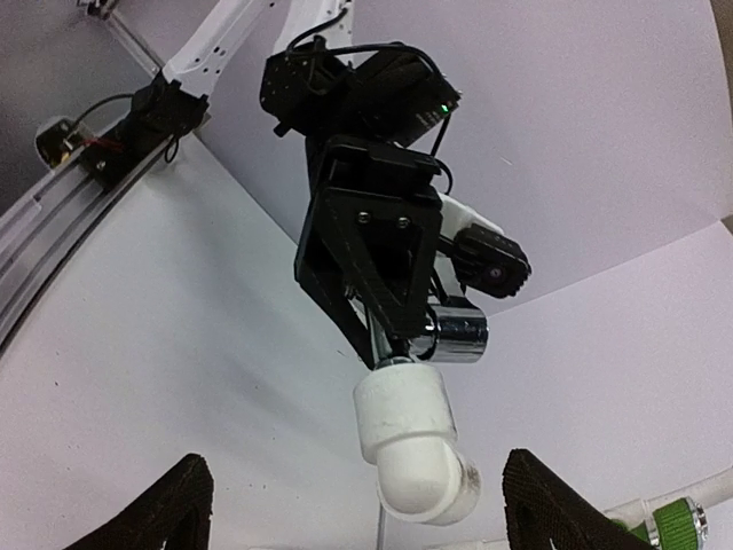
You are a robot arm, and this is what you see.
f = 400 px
viewer distance to pixel x=347, y=157 = 198 mm.
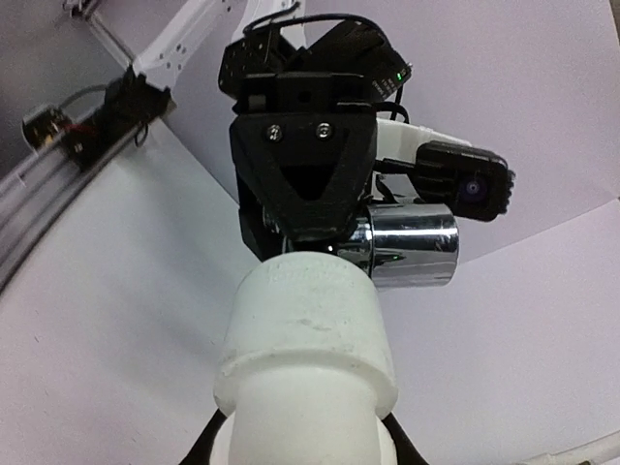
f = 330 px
viewer distance to pixel x=412, y=85 = 585 mm.
